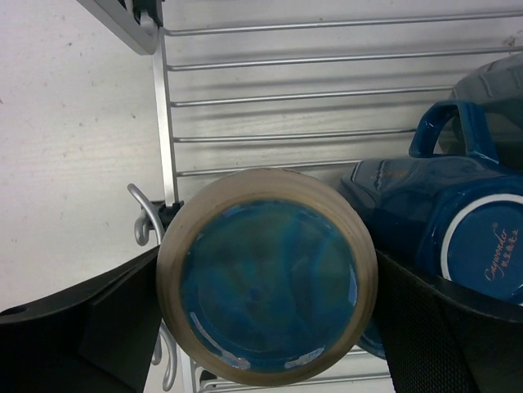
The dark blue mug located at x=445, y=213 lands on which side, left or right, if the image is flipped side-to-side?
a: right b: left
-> b
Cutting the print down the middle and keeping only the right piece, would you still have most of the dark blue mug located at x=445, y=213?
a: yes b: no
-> a
